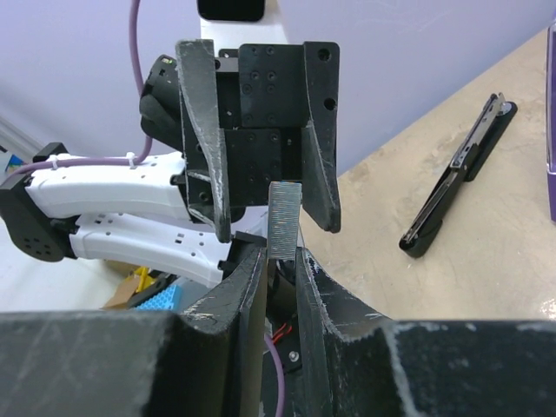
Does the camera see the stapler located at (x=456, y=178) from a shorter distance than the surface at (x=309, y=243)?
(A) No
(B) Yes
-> B
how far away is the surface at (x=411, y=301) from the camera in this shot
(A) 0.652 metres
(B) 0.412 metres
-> B
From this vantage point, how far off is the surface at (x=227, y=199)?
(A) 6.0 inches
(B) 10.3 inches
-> A
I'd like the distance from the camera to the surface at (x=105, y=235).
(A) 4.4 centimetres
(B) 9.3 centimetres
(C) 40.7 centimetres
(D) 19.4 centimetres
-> C
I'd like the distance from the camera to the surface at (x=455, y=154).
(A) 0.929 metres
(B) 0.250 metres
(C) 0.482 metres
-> C
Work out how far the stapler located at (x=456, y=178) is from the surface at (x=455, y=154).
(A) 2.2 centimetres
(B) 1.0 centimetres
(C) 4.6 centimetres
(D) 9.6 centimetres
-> C
